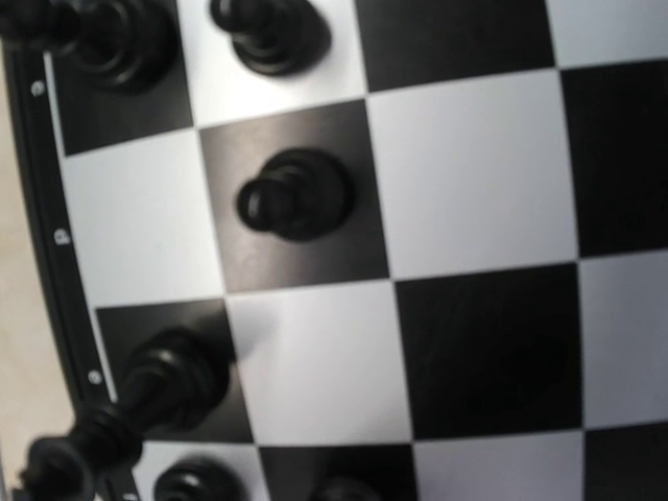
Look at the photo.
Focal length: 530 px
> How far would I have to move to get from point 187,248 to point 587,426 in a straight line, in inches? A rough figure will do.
3
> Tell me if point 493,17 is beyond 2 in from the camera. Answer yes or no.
Yes
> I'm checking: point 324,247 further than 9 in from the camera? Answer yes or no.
No
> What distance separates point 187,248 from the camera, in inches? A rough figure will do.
4
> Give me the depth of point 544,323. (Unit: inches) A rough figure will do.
3
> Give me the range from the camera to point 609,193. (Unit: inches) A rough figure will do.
3
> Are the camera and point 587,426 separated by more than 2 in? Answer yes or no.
Yes
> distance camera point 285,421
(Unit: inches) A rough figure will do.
4
